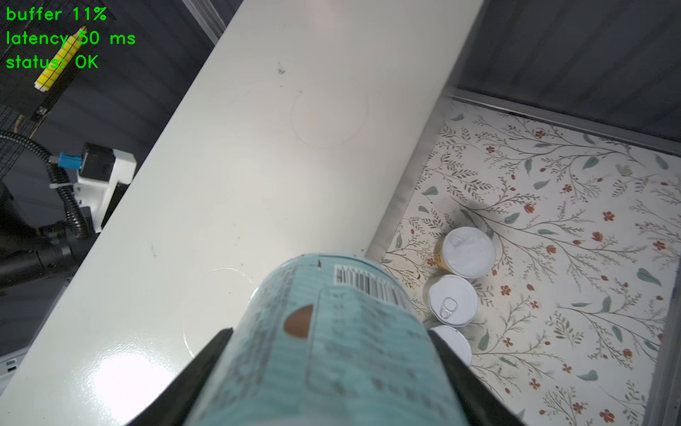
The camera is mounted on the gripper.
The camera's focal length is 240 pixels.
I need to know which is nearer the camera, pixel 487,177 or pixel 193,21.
Looks like pixel 487,177.

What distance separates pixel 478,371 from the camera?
Approximately 40.5 cm.

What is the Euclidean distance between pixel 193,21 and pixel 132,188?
Just about 74.4 cm.

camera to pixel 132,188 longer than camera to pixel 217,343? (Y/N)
Y

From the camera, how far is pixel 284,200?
Its depth is about 17.5 cm.

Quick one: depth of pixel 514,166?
Roughly 47.0 cm from the viewpoint.

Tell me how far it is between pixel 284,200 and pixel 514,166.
Somewhere around 50.1 cm.

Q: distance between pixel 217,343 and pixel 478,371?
They're about 48.7 cm apart.

